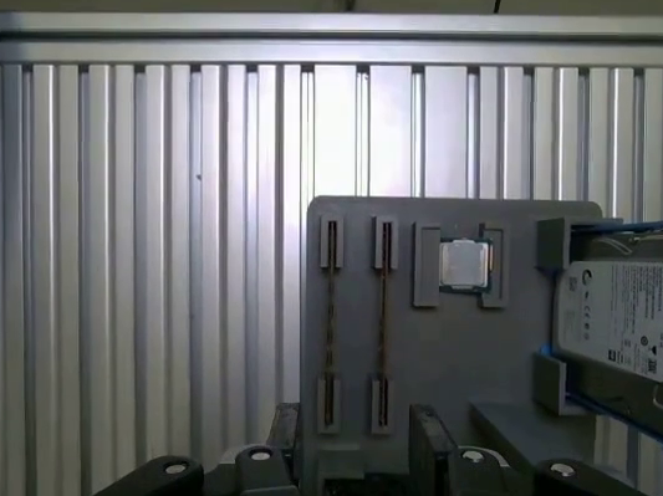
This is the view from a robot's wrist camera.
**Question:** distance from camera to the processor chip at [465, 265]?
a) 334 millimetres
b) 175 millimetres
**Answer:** a

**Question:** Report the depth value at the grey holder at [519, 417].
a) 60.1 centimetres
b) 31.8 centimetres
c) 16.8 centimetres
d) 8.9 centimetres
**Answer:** b

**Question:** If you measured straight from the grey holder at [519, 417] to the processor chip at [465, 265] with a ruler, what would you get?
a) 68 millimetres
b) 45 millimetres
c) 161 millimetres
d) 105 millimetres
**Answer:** d

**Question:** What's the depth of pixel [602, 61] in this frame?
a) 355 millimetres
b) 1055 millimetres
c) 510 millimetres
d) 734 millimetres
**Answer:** a

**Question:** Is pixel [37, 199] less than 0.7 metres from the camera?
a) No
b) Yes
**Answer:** b

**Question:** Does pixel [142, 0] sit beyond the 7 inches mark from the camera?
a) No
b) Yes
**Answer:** b

